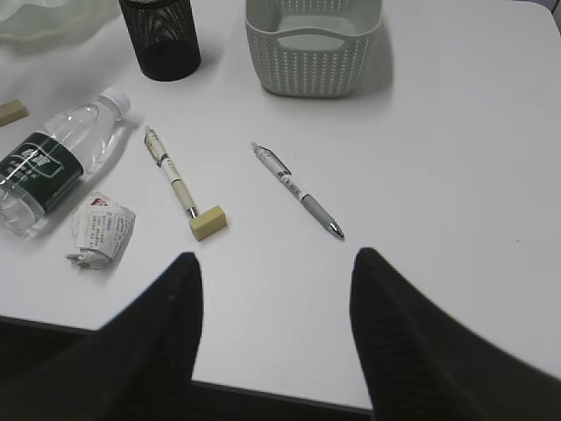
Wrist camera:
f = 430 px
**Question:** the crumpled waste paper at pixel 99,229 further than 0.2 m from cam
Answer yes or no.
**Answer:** Yes

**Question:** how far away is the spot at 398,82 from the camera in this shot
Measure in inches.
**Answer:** Approximately 20.5 in

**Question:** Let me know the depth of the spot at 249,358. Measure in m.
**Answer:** Approximately 0.329 m

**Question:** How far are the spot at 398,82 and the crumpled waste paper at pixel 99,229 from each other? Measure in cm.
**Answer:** Approximately 37.0 cm

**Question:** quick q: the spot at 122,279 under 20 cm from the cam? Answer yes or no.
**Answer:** No

